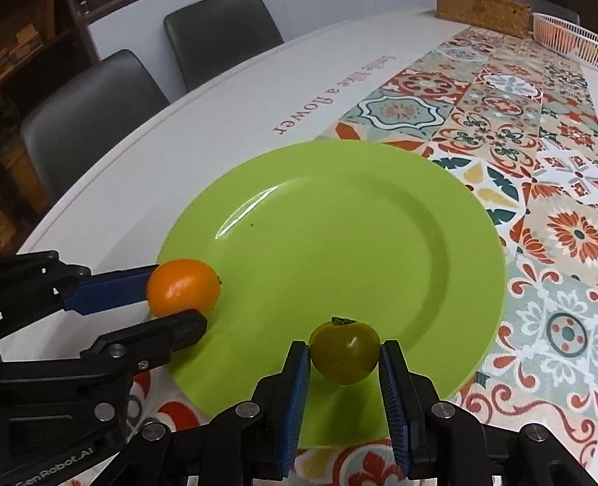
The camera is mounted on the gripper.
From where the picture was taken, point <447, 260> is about 17 cm away.
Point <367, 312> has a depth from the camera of 17 cm.
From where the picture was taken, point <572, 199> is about 19 cm away.
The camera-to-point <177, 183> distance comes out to 30 cm.
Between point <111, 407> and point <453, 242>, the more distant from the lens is point <453, 242>.
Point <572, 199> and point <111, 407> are 32 cm apart.
